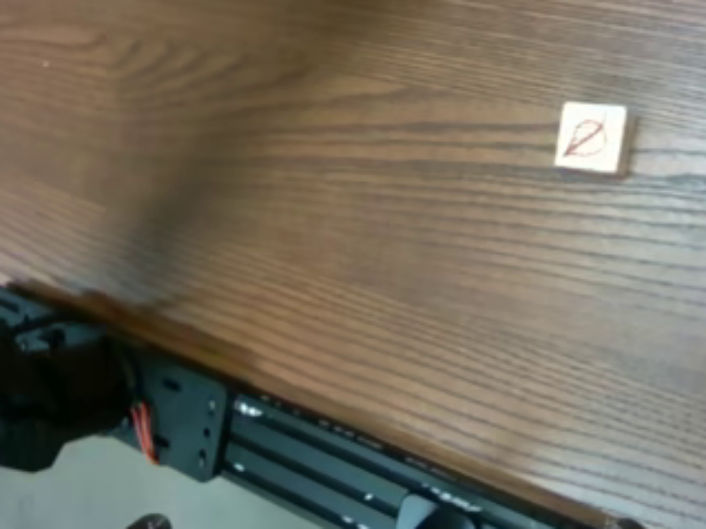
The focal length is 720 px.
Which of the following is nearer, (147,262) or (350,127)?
(350,127)

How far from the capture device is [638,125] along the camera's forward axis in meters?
0.353

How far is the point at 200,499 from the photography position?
1549 mm

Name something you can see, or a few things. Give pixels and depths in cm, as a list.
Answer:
- red-marked block [594, 138]: 33.5 cm

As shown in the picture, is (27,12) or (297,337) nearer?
(297,337)

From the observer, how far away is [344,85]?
0.436 meters

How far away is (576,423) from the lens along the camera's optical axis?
37.1 centimetres

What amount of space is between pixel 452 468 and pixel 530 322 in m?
0.097

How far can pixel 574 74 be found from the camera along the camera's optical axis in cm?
36.8

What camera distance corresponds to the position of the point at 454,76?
40.1 centimetres

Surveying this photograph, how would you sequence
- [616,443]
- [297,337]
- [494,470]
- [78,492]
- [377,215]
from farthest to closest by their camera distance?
[78,492] → [297,337] → [377,215] → [494,470] → [616,443]

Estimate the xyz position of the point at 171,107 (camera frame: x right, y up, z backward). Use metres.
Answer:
(-0.124, 0.108, -0.503)

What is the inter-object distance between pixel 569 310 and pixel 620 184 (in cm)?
6.9

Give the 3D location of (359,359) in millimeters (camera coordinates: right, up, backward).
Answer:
(4, -58, -436)

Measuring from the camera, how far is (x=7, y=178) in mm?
593

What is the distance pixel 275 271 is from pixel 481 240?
0.459 feet

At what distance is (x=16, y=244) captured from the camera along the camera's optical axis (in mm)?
590

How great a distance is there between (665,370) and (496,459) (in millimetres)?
104
